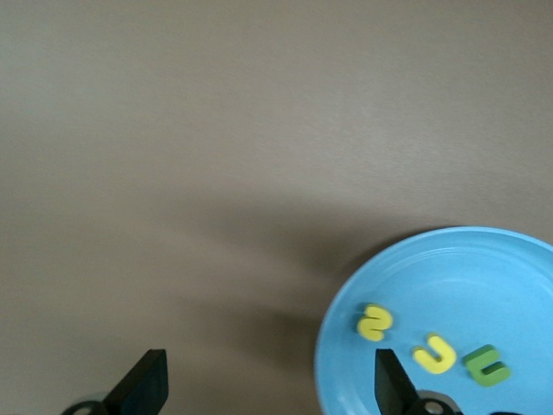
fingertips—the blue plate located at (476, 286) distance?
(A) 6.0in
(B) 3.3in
(A)
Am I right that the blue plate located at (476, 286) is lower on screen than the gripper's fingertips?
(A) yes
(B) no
(B)
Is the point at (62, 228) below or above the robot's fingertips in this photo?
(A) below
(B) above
(B)
